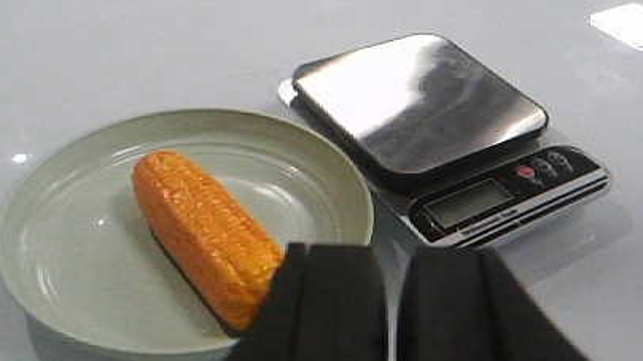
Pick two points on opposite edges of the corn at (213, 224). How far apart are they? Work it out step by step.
Physical span: about 4.4 cm
Edge pixels: (173, 260), (238, 204)
Span in the image = sqrt((238 - 173)^2 + (260 - 204)^2) = 86 px
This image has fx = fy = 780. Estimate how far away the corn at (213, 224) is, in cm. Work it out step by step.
Depth = focal length * physical span / span in the image = 780 * 4.4 / 86 = 39.9 cm
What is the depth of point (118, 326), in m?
0.386
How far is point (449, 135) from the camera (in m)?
0.496
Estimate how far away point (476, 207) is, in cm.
46.2
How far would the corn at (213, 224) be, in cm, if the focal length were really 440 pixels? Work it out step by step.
Depth = focal length * physical span / span in the image = 440 * 4.4 / 86 = 22.5 cm
